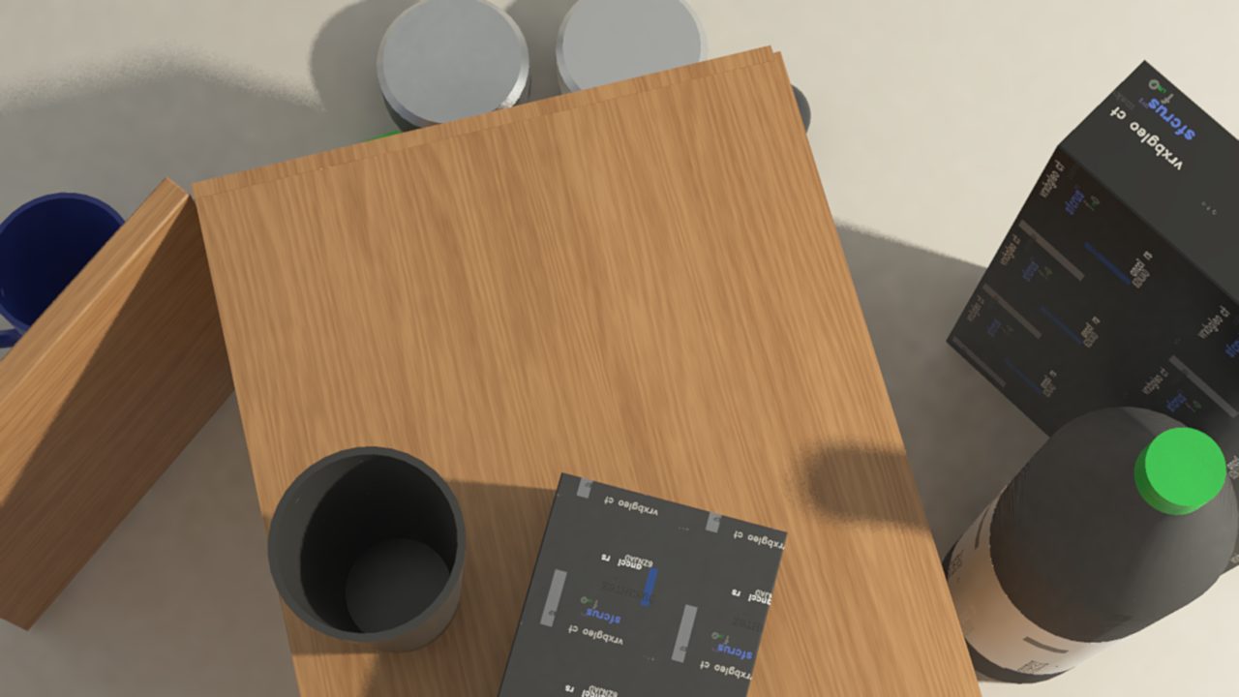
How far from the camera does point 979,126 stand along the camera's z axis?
1.087 meters

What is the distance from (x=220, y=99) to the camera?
1.091 m

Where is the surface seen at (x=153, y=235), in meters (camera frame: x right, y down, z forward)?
(-0.202, -0.049, 0.828)

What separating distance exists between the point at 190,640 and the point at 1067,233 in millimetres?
497

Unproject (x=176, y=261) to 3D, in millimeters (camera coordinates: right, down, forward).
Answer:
(-201, -39, 866)

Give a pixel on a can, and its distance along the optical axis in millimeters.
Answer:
(451,63), 1059 millimeters

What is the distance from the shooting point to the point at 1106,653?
3.284 ft

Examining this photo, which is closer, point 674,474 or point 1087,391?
point 674,474

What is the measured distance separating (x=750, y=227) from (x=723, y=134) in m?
0.045

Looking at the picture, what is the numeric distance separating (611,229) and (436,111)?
25.5 centimetres

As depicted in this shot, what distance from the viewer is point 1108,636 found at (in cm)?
82.9

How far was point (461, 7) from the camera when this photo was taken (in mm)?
1069

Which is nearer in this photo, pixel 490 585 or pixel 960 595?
pixel 490 585

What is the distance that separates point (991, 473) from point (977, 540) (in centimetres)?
14.1

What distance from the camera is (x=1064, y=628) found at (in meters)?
0.830

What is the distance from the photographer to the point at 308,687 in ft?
2.532

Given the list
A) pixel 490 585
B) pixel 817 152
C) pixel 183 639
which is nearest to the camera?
pixel 490 585

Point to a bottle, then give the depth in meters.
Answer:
[1092, 543], 0.756 meters

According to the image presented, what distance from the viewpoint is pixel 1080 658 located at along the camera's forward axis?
90.4 cm
